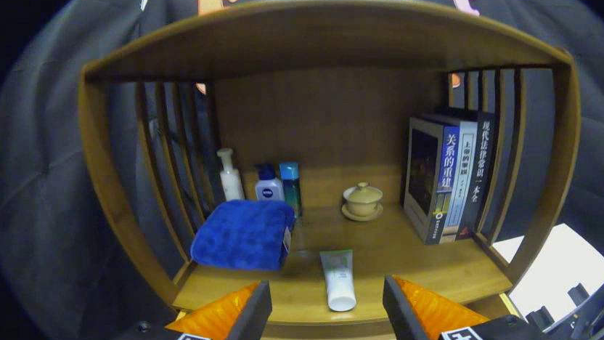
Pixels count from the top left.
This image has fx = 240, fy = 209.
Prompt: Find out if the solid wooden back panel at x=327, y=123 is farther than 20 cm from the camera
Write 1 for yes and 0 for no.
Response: 1

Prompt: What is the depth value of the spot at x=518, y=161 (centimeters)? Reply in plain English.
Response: 24.3 cm or so.

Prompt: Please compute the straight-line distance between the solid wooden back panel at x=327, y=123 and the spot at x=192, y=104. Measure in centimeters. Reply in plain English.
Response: Best guess: 29.6 cm.

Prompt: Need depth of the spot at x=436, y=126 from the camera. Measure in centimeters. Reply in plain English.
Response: About 33.5 cm.

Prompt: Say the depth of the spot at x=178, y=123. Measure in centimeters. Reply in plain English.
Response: Maybe 38.5 cm.

